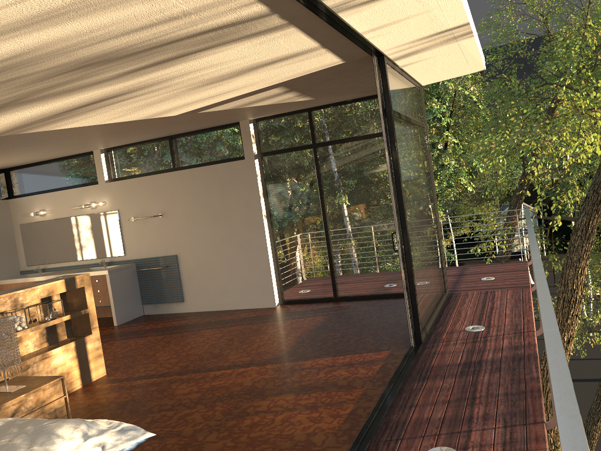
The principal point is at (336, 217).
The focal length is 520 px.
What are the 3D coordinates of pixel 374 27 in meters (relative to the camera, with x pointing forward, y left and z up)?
(3.69, -0.27, 1.35)

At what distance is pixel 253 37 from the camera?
3.21 m

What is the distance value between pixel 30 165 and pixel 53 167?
451mm

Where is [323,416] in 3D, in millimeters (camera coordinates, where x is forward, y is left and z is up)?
(3325, 85, -1271)

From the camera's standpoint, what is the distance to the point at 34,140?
4434mm

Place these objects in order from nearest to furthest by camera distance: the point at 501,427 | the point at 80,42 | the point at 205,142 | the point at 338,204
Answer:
1. the point at 80,42
2. the point at 501,427
3. the point at 338,204
4. the point at 205,142

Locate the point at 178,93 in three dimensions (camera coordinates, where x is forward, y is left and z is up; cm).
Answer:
(385, 117, 92)

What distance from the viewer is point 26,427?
2214mm

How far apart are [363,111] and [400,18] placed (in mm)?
2647

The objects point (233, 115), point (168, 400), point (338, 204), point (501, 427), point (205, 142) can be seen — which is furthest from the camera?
point (205, 142)

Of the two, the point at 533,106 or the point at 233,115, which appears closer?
the point at 233,115

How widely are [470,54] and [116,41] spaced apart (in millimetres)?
3813

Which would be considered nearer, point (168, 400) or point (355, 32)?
point (355, 32)

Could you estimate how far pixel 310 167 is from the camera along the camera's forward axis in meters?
6.60

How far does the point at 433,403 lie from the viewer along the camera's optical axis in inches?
129

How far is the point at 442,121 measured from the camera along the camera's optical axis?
76.6 ft

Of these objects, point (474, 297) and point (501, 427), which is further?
point (474, 297)

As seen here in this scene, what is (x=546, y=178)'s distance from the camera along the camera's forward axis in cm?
754

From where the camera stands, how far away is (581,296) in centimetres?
811

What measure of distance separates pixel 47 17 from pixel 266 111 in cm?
363

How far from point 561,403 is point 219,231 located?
6.03m

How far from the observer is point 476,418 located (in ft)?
9.80

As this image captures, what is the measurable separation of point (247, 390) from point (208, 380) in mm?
533
